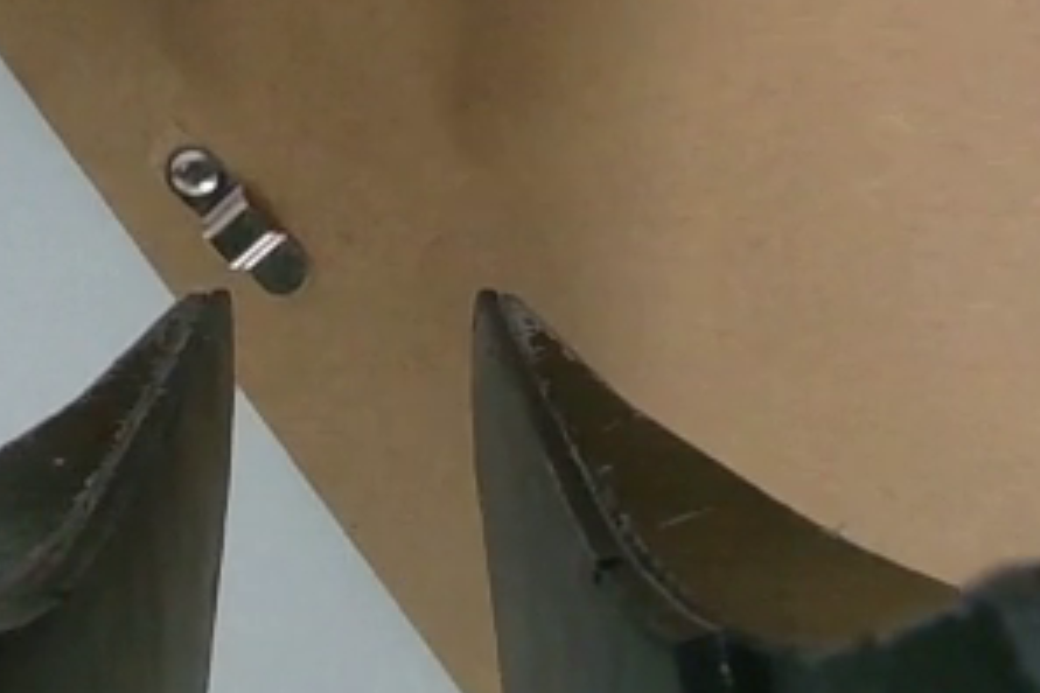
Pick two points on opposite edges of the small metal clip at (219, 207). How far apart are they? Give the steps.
Actual span ≈ 2.5 cm
Edges: (170, 155), (297, 290)
Span in pixels = √((297 - 170)² + (290 - 155)²) = 185 px
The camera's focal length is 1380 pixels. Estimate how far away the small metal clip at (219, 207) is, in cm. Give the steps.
Distance = focal length × actual span / span in pixels = 1380 × 2.5 / 185 = 18.6 cm
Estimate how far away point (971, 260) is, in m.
0.171
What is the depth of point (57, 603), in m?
0.071
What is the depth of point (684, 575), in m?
0.075
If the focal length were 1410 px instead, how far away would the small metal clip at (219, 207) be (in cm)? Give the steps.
Distance = focal length × actual span / span in pixels = 1410 × 2.5 / 185 = 19.1 cm
